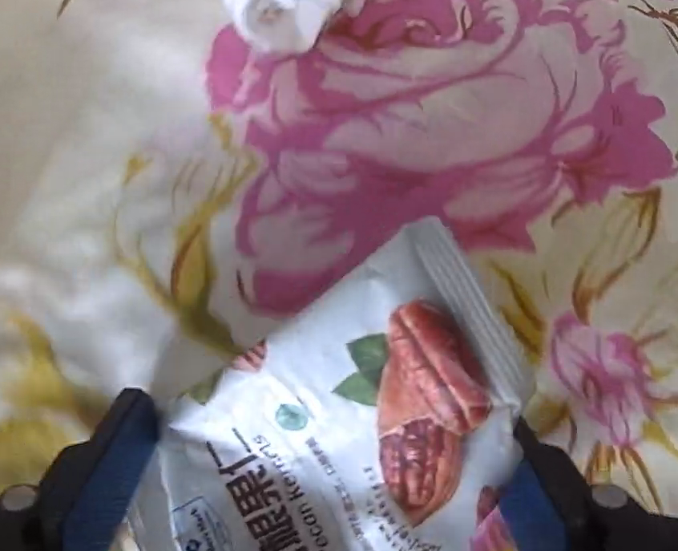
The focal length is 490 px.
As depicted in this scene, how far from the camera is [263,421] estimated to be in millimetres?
96

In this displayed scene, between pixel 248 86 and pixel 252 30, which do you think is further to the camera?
pixel 248 86

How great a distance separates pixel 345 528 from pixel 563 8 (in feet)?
0.627

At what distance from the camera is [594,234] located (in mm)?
130

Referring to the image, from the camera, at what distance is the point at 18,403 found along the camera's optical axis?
0.114 metres

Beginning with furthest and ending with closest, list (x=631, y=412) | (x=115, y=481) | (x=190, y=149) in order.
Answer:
(x=190, y=149), (x=631, y=412), (x=115, y=481)

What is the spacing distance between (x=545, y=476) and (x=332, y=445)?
4.1 centimetres

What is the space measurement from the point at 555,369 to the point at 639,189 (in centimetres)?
6.6

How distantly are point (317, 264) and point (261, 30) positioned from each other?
0.215 ft

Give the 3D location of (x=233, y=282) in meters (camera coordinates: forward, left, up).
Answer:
(0.127, 0.028, -0.002)

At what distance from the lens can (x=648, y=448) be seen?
0.377 feet

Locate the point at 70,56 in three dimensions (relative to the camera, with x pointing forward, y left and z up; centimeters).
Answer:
(14.6, 9.6, 7.9)

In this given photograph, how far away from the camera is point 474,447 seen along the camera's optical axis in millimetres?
84

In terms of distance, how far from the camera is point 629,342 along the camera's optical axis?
122 mm

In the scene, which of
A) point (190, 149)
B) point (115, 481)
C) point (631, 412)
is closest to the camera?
point (115, 481)

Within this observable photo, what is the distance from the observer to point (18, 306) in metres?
0.121

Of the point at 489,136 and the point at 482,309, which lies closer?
the point at 482,309

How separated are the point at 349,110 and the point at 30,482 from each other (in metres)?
0.140

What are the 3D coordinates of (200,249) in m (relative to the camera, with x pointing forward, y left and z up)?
(0.129, 0.037, 0.007)

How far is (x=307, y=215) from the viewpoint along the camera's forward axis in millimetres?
132

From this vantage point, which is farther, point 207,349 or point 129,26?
point 129,26

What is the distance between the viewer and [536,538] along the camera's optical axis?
3.02 inches

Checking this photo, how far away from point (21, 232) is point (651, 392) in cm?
19.3
